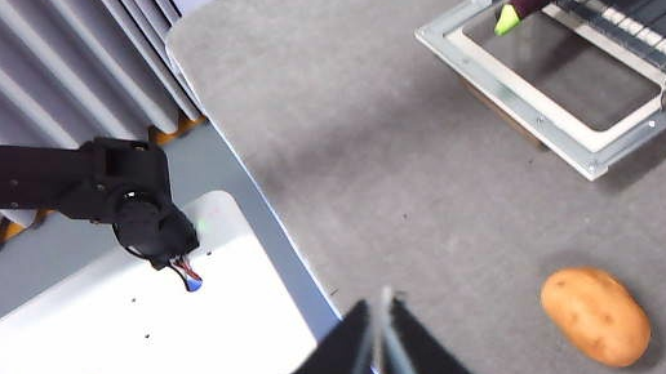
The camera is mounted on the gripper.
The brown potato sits 0.467 meters from the camera.
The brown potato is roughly 0.061 meters across.
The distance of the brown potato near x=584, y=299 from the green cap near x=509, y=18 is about 0.299 meters.
